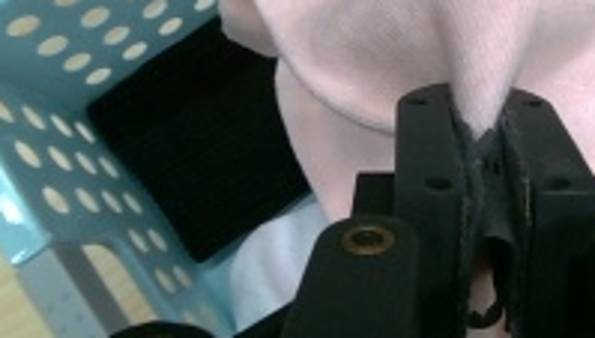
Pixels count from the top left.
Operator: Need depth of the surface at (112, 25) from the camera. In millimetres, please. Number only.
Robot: 215
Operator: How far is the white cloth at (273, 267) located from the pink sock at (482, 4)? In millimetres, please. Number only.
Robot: 153
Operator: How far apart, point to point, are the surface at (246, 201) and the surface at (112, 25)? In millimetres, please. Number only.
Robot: 74
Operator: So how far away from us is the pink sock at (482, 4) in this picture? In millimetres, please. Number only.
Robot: 96
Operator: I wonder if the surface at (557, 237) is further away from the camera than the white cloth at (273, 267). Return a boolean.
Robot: False
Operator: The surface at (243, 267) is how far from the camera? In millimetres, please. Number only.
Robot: 232
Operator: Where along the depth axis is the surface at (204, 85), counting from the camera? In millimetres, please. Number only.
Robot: 245
